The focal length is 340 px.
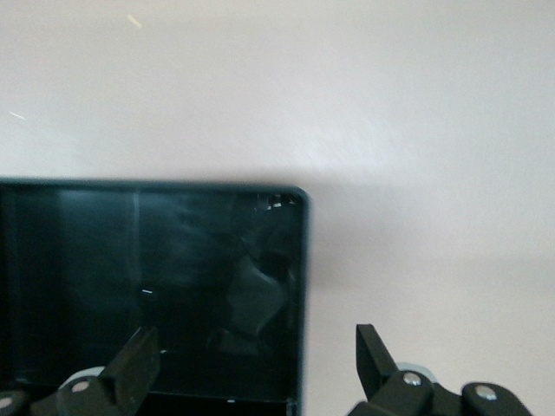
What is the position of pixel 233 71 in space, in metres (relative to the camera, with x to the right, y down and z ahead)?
(-0.044, -0.133, 0.323)

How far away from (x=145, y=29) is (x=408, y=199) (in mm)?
305

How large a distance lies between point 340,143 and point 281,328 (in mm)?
193

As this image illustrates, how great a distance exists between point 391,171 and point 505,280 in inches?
6.10

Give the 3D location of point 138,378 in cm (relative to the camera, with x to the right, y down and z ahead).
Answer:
(-5.4, 6.5, 12.7)

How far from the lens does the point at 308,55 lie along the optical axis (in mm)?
318

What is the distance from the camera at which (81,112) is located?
0.336 m

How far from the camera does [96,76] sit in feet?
1.087

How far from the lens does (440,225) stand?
32.4cm

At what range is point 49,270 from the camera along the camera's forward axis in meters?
0.349

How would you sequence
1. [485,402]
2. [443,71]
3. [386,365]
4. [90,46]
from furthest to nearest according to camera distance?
[90,46] → [443,71] → [386,365] → [485,402]

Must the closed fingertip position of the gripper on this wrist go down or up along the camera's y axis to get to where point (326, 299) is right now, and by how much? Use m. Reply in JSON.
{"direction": "down", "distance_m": 0.031}

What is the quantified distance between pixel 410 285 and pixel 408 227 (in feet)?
0.192

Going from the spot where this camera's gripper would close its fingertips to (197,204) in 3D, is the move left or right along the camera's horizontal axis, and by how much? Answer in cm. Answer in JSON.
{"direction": "left", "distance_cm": 7.1}

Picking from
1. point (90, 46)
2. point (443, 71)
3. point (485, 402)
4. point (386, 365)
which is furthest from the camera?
point (90, 46)

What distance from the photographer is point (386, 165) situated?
32.1 centimetres

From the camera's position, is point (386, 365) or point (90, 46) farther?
point (90, 46)

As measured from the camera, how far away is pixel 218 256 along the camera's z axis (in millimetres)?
337

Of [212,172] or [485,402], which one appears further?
[212,172]

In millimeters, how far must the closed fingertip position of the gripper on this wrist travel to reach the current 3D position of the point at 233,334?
196

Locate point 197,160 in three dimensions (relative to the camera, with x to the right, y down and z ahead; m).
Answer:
(-0.082, -0.048, 0.333)

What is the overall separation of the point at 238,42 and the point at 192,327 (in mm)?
288

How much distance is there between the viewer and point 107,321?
1.149ft

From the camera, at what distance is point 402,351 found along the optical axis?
339 millimetres

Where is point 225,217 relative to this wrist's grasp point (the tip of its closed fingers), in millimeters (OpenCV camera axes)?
(-43, -52, 169)

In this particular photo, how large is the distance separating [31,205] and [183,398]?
255 millimetres

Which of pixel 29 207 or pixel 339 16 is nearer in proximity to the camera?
pixel 339 16
